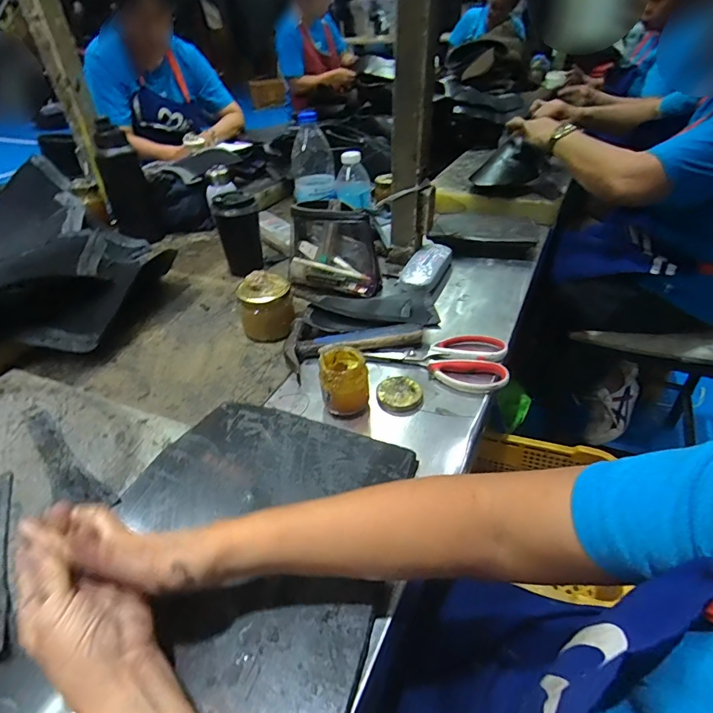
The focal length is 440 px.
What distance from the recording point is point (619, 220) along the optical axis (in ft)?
3.353

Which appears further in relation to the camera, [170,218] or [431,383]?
[170,218]

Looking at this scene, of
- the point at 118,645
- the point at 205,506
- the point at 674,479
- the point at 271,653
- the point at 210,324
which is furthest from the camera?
the point at 210,324

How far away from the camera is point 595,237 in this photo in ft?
3.523

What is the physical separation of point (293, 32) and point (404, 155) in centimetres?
214.4

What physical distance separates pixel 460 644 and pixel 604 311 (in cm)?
84.5

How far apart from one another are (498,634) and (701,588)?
335mm

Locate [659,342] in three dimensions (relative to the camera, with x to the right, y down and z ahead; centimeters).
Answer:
(68.6, -3.2, 100.2)

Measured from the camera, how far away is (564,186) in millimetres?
979

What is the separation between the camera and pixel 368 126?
1.333 meters

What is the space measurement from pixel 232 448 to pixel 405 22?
0.607 meters

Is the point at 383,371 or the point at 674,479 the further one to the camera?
the point at 383,371

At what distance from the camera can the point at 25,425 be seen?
1.696ft

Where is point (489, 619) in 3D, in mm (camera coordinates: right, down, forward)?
(144, 285, 480)

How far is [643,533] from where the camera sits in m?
0.236

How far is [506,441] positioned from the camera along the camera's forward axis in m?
1.086

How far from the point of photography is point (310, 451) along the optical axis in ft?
1.522

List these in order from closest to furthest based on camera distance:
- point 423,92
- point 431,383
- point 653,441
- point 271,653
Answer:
1. point 271,653
2. point 431,383
3. point 423,92
4. point 653,441

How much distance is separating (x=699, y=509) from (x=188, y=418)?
530 millimetres

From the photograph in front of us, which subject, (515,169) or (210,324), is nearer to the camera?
(210,324)

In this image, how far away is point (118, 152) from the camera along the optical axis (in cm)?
93.6

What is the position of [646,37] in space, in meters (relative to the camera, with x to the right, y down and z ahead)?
(1.054, -1.158, 1.610)

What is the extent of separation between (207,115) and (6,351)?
138.1cm
